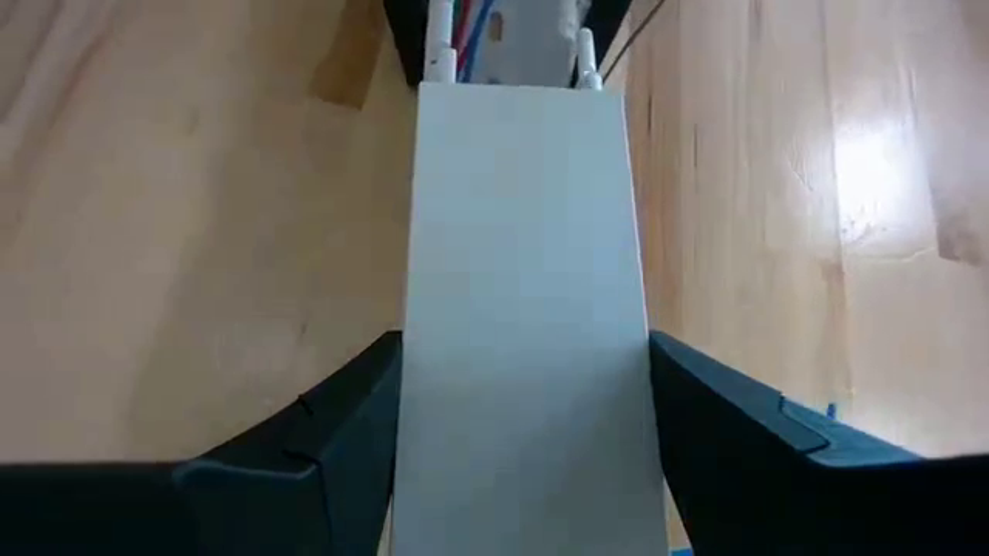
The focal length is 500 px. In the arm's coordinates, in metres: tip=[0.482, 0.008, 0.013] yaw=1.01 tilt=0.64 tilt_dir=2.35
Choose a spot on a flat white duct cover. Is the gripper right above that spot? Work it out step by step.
Flat white duct cover: pixel (524, 294)
Going straight down, the gripper lands at: (542, 359)
Error right in the picture: about -0.008 m
Error up in the picture: about 0.010 m
Picture right, in the arm's axes = (cos(yaw), sin(yaw)) = (cos(1.01), sin(1.01)) = (0.532, 0.847)
Picture up, in the arm's axes = (-sin(yaw), cos(yaw)) = (-0.847, 0.532)
Move = error right * picture right + error up * picture up = -0.008 * (0.532, 0.847) + 0.010 * (-0.847, 0.532) = (-0.013, -0.001) m
New position = tip + move = (0.482, 0.008) + (-0.013, -0.001) = (0.469, 0.007) m
Distance to move = sqrt((-0.013)^2 + (-0.001)^2) = 0.013 m
Lined up (within 0.02 m)? 0.013 < 0.02, so yes
